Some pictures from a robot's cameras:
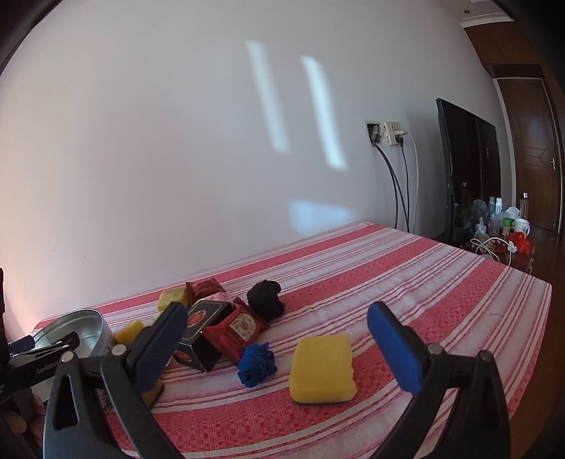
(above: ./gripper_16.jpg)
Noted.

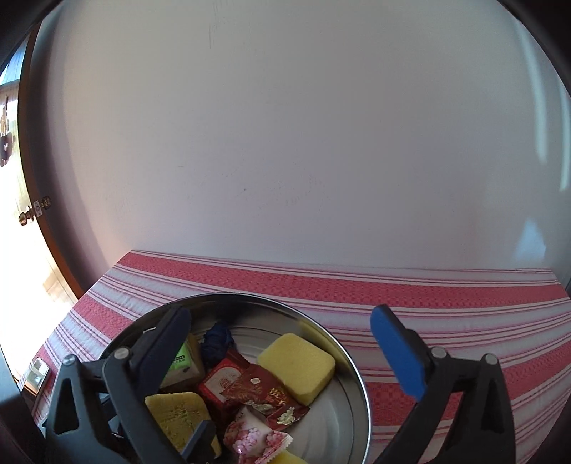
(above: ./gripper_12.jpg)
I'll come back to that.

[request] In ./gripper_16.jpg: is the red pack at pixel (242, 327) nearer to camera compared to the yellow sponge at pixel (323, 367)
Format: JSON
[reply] {"answer": false}
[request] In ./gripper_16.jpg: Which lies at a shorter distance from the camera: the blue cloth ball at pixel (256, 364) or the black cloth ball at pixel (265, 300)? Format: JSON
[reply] {"answer": "blue cloth ball"}
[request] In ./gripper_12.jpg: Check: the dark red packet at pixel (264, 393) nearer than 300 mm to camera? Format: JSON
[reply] {"answer": true}
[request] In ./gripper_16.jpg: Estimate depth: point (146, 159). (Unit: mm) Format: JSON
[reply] {"answer_mm": 422}
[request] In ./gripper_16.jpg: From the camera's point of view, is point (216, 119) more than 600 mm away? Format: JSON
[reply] {"answer": false}
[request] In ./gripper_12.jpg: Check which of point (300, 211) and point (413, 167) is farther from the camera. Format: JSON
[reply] {"answer": "point (300, 211)"}
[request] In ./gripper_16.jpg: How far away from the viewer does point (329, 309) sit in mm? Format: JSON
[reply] {"answer_mm": 301}
